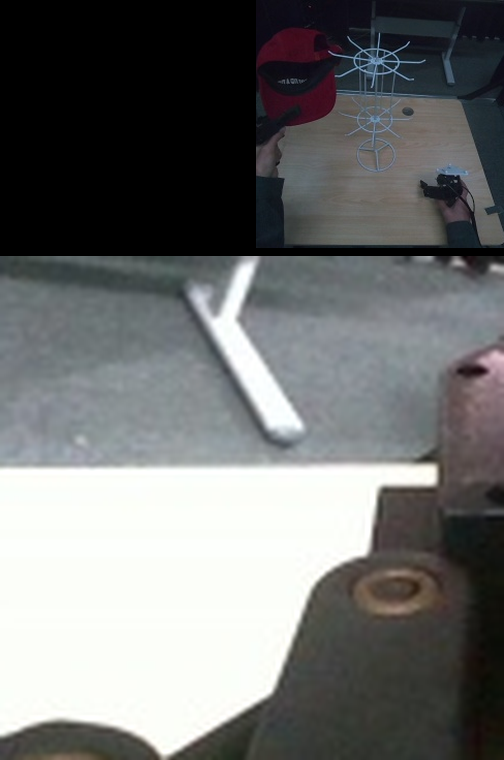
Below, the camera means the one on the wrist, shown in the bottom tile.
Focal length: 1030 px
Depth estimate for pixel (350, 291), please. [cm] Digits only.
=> 230.2
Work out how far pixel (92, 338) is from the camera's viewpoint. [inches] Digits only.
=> 70.3
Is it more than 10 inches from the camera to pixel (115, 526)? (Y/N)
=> Y
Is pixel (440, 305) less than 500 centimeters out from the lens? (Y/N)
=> Y
